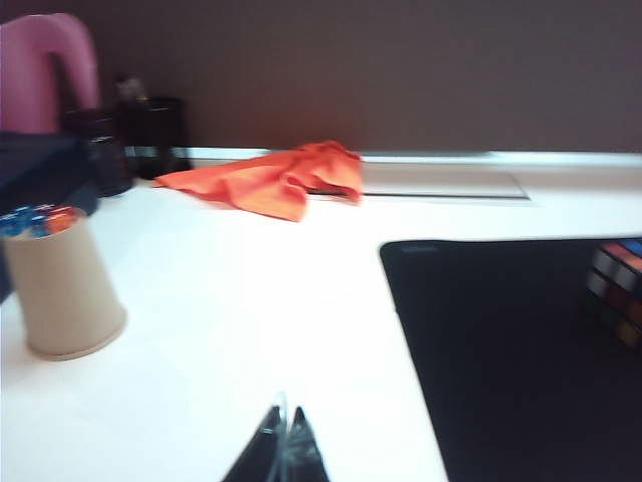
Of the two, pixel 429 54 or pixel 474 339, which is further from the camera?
pixel 429 54

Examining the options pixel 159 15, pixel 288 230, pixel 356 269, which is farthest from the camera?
pixel 159 15

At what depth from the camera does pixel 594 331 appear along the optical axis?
13.87 inches

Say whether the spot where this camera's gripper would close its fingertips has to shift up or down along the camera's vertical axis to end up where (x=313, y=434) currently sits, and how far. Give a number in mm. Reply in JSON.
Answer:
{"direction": "down", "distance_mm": 78}

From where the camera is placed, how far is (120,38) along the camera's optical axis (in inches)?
25.13

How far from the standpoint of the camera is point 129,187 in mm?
607

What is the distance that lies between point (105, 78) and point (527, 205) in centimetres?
61.2

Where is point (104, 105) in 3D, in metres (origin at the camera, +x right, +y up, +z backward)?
(-0.338, 0.205, -0.689)

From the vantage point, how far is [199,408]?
0.292 metres

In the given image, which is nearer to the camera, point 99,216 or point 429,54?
point 99,216

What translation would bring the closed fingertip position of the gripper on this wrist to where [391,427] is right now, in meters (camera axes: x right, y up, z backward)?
(0.047, -0.075, -0.185)

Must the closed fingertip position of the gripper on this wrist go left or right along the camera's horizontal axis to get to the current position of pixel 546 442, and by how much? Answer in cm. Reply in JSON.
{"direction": "right", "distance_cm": 13.6}

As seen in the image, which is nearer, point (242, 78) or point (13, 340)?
point (13, 340)

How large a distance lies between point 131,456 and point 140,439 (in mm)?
11

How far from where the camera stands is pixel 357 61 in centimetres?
63.3

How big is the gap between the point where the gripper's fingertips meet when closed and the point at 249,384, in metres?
0.228

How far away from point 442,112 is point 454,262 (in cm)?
30.5

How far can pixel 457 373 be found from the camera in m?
0.315

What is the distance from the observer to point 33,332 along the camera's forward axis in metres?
0.328

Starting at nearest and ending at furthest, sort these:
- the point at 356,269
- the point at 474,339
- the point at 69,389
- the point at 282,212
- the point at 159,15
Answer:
the point at 69,389 → the point at 474,339 → the point at 356,269 → the point at 282,212 → the point at 159,15

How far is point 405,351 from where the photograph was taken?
1.109 ft

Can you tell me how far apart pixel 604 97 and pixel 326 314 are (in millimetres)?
533

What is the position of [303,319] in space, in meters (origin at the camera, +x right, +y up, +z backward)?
(-0.021, -0.063, -0.371)

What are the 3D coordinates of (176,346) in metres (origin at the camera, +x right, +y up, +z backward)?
(-0.115, -0.079, -0.343)

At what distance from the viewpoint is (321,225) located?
1.711 ft

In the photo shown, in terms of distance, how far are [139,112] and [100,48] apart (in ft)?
0.456

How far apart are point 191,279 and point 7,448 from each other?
18.9 cm
